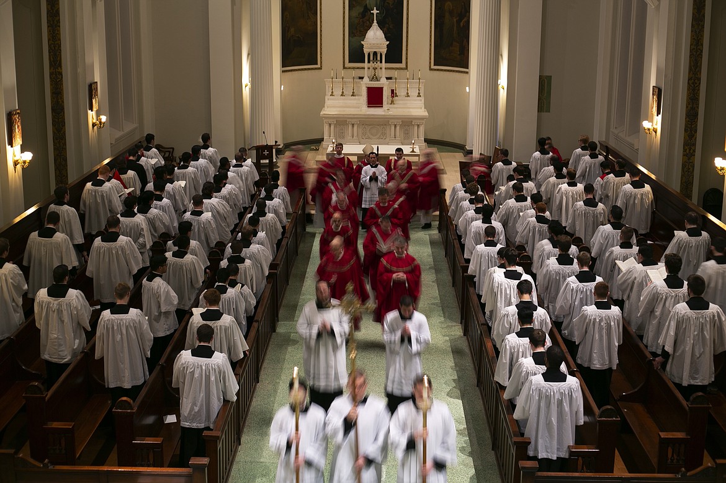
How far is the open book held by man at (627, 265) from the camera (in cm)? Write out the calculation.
Opposite edges: (617, 266), (636, 261)
Real span: about 28.0 cm
Span in the image = sqrt((636 - 617)^2 + (266 - 261)^2) = 20 px
Focal length: about 900 px
Depth = focal length * real span / span in the image = 900 * 28.0 / 20 = 1260.0 cm
